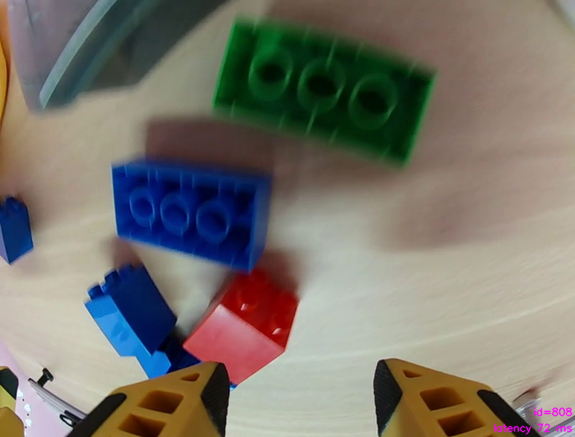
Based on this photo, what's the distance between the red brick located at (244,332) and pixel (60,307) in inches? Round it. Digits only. 8
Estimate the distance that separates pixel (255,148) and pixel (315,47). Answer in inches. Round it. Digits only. 2
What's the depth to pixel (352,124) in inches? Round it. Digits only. 3
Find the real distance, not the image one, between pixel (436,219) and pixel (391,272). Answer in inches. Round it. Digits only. 1
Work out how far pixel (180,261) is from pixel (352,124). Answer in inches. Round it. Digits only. 4
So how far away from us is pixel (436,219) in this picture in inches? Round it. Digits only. 4
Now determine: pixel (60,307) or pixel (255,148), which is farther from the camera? pixel (60,307)
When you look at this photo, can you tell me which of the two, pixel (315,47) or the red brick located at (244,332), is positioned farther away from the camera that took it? red brick located at (244,332)
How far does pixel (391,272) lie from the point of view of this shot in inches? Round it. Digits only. 5
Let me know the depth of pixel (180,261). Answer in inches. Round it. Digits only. 6
